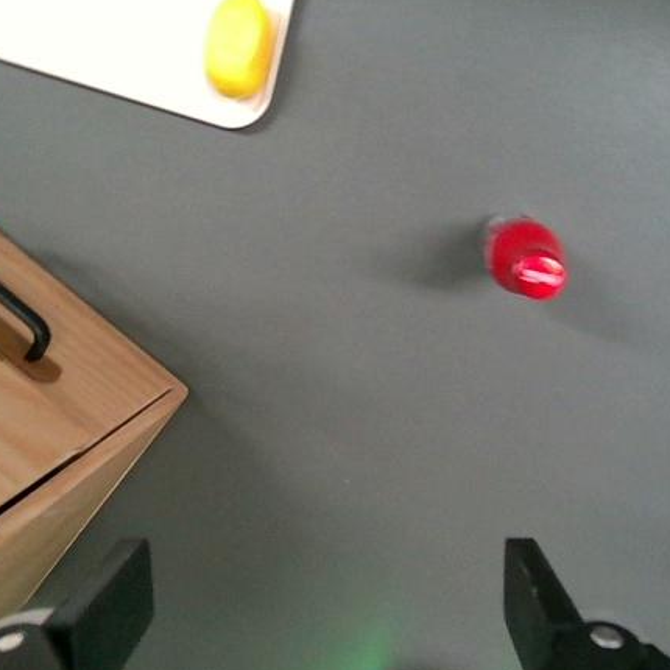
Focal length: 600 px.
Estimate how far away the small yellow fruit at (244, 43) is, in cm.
47.5
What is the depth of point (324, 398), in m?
0.59
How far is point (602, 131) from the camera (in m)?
0.50
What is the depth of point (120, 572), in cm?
12.3
